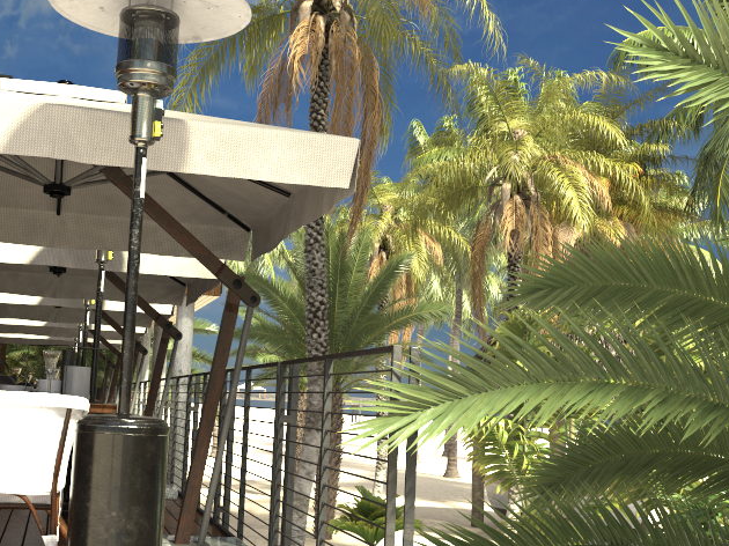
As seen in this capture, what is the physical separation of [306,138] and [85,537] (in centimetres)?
179

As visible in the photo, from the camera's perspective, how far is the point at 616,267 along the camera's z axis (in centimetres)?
440

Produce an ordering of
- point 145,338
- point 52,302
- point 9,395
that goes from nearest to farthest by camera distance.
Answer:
point 9,395 < point 52,302 < point 145,338

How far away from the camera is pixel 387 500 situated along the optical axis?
3.18 metres

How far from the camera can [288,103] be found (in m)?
20.4

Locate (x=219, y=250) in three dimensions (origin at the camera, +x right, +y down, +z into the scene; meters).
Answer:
(-0.91, -0.14, 6.36)

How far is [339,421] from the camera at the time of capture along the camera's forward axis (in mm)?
20142

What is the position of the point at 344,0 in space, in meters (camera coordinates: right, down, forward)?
(-0.40, -5.25, 19.92)

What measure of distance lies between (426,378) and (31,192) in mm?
3501

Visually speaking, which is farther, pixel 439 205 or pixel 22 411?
pixel 439 205

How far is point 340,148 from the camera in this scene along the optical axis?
4.15 meters

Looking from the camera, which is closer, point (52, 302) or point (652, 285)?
point (652, 285)

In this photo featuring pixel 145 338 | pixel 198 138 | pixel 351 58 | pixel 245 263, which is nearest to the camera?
pixel 198 138

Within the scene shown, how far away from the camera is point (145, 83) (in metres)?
3.44

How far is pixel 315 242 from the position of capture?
1875 cm

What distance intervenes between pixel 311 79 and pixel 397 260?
4.49 metres

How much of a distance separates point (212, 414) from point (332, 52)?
48.1ft

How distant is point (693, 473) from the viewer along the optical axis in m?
4.50

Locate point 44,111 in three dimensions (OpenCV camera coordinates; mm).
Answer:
(-1209, -611, 3822)

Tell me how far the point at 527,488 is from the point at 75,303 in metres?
6.34

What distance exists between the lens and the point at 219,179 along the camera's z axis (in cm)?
553

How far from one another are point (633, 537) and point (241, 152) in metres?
2.04

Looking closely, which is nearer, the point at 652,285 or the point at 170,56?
the point at 170,56
